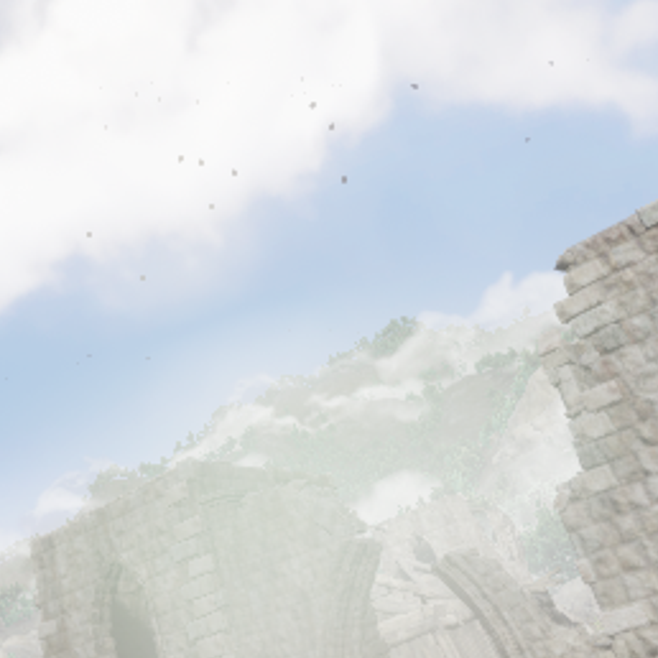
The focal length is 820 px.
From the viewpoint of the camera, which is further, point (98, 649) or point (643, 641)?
point (98, 649)

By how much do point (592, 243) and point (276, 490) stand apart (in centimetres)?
797

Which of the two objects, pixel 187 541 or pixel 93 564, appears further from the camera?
pixel 93 564

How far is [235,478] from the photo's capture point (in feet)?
64.3

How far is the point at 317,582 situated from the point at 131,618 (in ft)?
26.6

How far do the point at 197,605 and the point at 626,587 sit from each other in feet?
28.0

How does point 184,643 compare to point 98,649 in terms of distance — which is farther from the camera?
point 98,649

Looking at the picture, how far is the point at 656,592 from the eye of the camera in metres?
13.6

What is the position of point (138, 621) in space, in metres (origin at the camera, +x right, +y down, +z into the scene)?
(-5.44, 8.20, 22.30)

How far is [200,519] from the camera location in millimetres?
17910

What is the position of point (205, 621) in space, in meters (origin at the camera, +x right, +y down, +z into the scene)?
(-2.76, 6.26, 17.24)

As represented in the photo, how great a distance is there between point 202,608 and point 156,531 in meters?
2.16

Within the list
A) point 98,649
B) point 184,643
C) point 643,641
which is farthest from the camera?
point 98,649

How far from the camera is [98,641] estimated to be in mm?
18811

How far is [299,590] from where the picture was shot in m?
16.8

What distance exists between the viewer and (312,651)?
16.4 m

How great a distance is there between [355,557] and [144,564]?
5421 millimetres

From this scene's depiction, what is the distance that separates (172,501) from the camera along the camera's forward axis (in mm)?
18380

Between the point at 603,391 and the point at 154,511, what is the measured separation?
10097 millimetres

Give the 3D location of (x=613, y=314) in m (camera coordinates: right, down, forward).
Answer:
(4.66, -0.22, 14.75)

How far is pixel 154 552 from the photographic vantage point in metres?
18.5

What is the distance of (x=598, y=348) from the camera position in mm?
14827

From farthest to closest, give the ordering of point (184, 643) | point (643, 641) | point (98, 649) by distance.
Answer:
point (98, 649)
point (184, 643)
point (643, 641)
